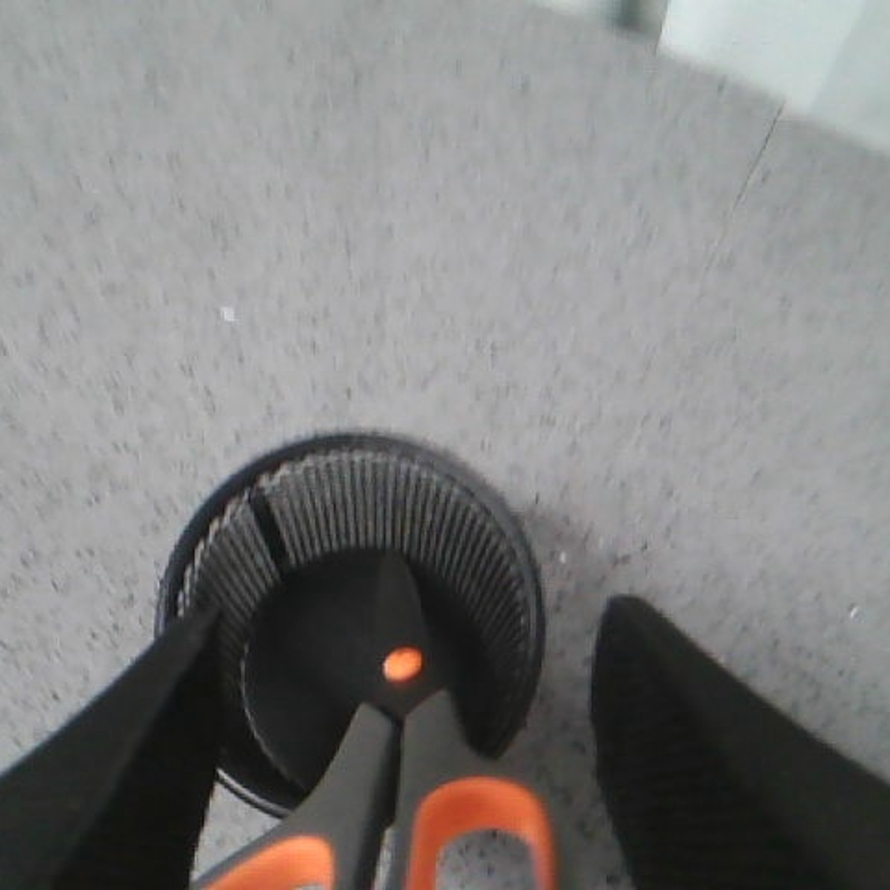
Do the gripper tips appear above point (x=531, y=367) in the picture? No
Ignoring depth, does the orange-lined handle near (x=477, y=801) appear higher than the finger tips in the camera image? No
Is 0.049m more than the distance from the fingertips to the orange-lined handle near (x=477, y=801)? Yes
